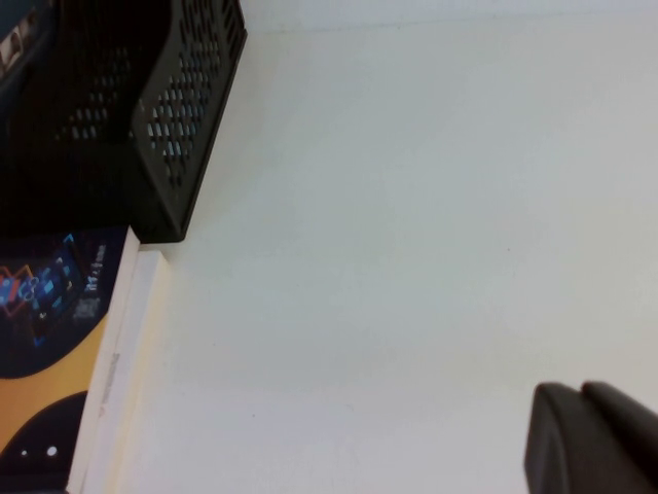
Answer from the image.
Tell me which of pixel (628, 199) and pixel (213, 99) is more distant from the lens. pixel (213, 99)
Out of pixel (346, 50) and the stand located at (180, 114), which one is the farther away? pixel (346, 50)
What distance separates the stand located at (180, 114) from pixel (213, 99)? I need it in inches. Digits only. 2.8
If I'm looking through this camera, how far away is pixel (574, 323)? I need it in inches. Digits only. 14.7
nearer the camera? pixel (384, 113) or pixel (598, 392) pixel (598, 392)
